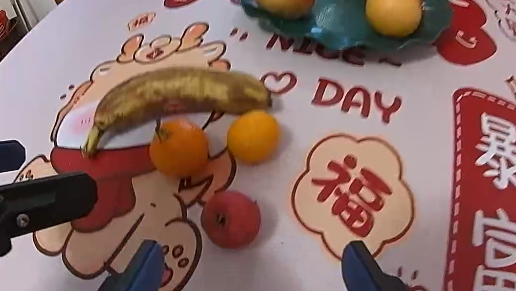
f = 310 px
Q: Hey, how wide's the red fruit at (230, 217) (cm)?
A: 3.3 centimeters
Q: In three-dimensional space, how far apart are the red fruit at (230, 217) and the dark green scalloped plate at (338, 25) (cm)?
A: 22.1 centimeters
Q: How far is the red fruit at (230, 217) from me, looking through this camera (cm)?
A: 16.4 centimeters
